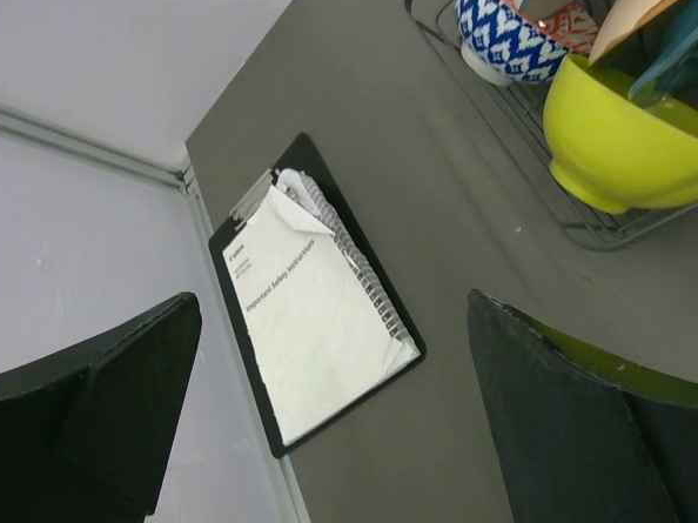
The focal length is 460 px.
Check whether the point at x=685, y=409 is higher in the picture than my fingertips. no
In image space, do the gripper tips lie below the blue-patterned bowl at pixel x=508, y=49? yes
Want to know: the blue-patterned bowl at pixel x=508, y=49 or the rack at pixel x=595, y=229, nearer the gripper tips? the blue-patterned bowl
